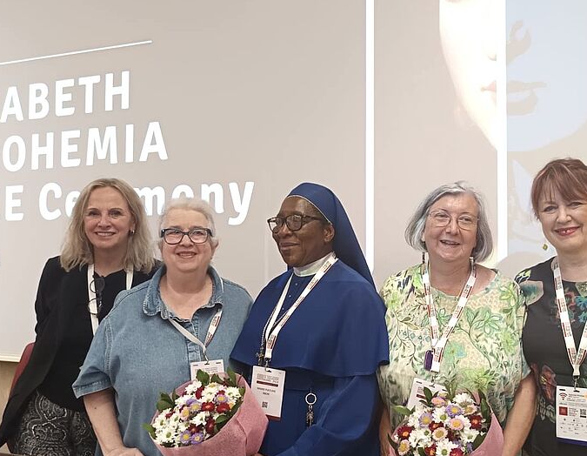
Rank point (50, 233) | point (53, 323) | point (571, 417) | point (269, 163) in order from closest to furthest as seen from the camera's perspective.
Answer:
point (571, 417) < point (53, 323) < point (269, 163) < point (50, 233)

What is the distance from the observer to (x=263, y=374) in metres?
2.25

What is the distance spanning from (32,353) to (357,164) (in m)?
1.70

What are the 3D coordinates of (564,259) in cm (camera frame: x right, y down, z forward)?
(95, 11, 223)

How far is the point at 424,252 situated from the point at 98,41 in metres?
2.54

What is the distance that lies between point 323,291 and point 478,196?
0.68 meters

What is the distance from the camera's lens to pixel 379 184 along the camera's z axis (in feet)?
10.1

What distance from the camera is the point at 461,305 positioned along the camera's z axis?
2216 millimetres

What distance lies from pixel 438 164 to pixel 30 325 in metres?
2.65

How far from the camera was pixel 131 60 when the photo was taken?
3829 mm

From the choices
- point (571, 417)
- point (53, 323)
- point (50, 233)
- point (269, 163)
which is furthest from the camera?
point (50, 233)

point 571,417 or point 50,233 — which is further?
point 50,233

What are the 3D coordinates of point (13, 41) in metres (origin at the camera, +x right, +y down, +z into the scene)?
(-1.80, -1.20, 4.24)

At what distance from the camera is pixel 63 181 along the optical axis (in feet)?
13.2

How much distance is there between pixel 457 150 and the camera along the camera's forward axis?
294cm

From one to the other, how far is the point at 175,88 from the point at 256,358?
195 centimetres

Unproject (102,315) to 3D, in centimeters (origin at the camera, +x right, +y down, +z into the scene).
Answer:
(-81, 37, 275)

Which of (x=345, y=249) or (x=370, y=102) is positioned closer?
(x=345, y=249)

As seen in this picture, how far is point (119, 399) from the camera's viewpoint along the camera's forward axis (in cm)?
232

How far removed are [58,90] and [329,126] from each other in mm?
1873

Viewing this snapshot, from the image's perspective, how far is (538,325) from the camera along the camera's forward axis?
2.18m

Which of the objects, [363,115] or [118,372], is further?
[363,115]

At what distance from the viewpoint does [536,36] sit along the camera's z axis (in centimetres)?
280
